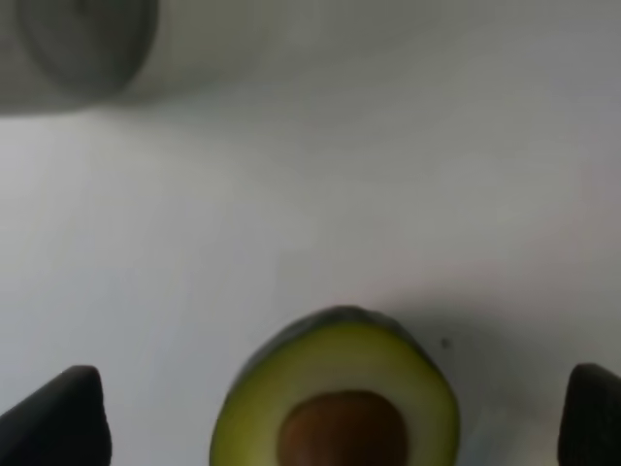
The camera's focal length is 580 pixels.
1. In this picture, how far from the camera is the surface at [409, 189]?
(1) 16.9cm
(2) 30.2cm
1
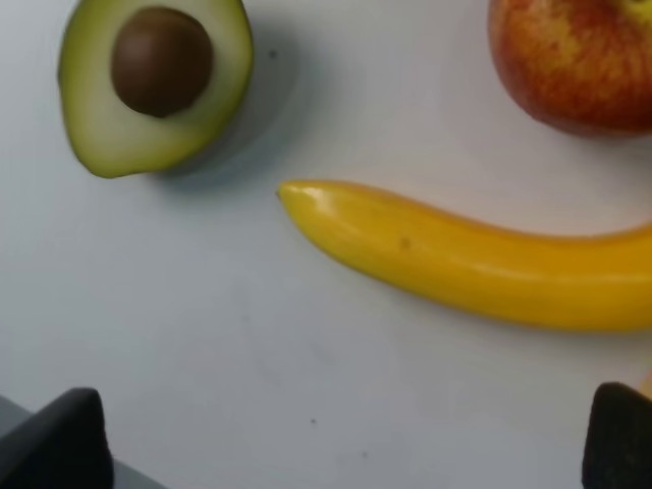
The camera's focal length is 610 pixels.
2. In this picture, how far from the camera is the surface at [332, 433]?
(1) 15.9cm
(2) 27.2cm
2
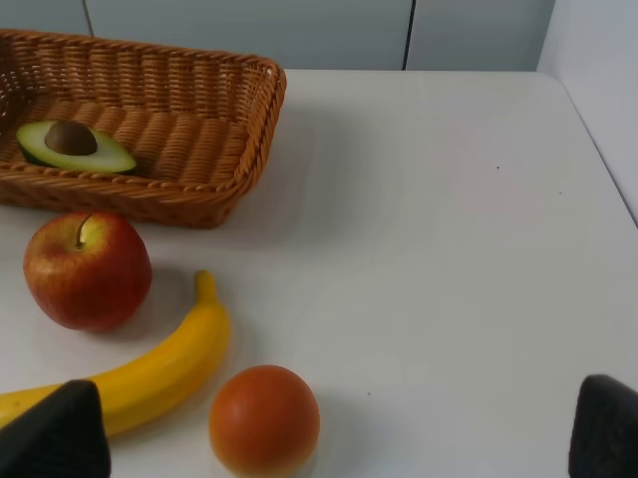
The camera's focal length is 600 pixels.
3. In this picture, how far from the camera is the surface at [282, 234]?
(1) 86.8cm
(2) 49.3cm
2
